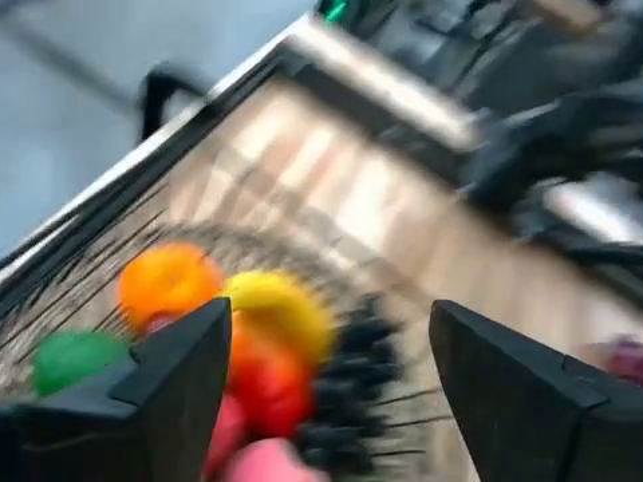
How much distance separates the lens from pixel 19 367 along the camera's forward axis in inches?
11.67

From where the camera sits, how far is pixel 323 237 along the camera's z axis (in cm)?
47.6

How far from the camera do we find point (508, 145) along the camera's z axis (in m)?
0.588

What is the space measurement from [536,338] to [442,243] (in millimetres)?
153

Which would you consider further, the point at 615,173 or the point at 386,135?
the point at 386,135

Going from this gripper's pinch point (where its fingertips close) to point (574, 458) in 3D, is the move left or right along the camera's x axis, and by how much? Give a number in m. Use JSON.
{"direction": "right", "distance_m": 0.030}

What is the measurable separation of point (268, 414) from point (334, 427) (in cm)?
4.7

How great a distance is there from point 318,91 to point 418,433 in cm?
43.0

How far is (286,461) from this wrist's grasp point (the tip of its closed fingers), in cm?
20.8

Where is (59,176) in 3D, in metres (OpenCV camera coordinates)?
(-0.758, -0.188, 1.210)

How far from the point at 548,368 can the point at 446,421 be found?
1.263 feet

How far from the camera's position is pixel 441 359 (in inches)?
3.91

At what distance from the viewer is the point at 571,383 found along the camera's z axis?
6.6 centimetres

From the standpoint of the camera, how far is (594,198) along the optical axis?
622mm

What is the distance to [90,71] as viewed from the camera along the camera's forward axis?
1463 millimetres

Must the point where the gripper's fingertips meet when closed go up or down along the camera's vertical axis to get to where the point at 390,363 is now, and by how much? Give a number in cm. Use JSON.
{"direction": "down", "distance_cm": 6.7}

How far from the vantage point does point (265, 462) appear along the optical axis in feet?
0.890

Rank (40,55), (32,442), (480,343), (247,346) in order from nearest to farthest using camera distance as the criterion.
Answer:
1. (32,442)
2. (480,343)
3. (247,346)
4. (40,55)

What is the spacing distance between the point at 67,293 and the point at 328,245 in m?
0.254

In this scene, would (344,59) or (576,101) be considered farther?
(344,59)

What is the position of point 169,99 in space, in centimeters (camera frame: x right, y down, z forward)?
(-16.8, -15.6, 47.0)

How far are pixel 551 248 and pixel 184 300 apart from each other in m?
0.503

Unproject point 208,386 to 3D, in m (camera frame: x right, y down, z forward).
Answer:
(-0.022, 0.029, 0.084)

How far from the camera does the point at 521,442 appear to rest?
2.82 inches

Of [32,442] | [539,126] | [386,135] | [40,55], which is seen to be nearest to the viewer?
[32,442]

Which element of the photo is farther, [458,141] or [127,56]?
[127,56]

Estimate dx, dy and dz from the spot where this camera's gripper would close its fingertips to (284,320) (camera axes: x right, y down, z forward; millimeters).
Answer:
(-32, 39, 207)
